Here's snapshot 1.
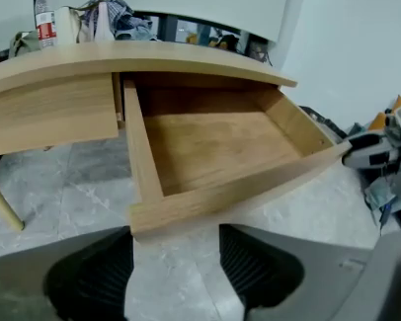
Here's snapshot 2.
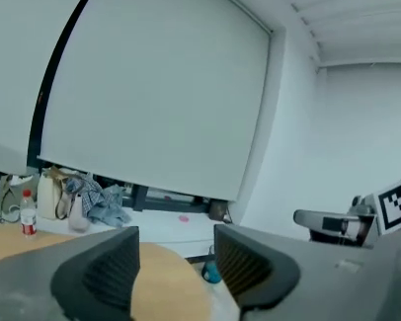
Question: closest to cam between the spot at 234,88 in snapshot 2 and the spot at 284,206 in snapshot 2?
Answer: The spot at 234,88 in snapshot 2, I think.

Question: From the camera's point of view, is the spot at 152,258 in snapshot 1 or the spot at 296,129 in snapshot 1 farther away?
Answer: The spot at 152,258 in snapshot 1 lies farther out.

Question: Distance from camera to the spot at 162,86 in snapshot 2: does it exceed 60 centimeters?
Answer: Yes

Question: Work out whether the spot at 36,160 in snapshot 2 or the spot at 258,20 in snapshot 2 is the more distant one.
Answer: The farther one is the spot at 258,20 in snapshot 2.

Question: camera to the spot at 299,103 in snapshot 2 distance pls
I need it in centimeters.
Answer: Somewhere near 152.5 centimeters.

